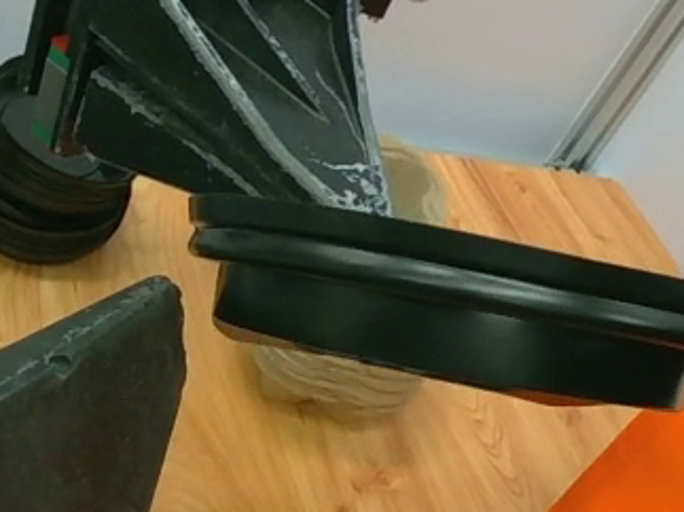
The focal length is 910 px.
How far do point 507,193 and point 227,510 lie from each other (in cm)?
44.1

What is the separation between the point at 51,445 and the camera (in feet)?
0.371

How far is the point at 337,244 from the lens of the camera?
0.144 metres

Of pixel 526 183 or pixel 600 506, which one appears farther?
pixel 526 183

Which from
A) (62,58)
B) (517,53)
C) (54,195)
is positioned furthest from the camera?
(517,53)

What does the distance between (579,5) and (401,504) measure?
20.46 inches

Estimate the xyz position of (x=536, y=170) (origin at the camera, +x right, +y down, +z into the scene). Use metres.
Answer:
(0.196, -0.085, 0.886)

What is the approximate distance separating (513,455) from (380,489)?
10.8 cm

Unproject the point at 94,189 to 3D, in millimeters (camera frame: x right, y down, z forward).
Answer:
(-133, -38, 528)

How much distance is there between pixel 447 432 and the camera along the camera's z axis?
0.592 m

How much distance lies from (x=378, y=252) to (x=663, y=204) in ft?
2.675

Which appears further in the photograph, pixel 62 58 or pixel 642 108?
pixel 642 108

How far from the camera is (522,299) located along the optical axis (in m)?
0.134

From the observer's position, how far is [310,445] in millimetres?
544

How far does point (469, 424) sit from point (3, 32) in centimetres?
44.3

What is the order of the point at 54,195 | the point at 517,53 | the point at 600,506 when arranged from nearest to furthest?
the point at 600,506, the point at 54,195, the point at 517,53

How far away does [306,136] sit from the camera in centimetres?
20.2

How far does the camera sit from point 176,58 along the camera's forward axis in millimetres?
196

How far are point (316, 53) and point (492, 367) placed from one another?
114mm

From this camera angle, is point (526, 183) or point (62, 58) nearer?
point (62, 58)

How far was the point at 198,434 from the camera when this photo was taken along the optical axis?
522 mm

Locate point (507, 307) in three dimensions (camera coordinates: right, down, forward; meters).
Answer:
(0.025, 0.008, 0.135)

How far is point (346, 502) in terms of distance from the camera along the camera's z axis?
0.526 metres
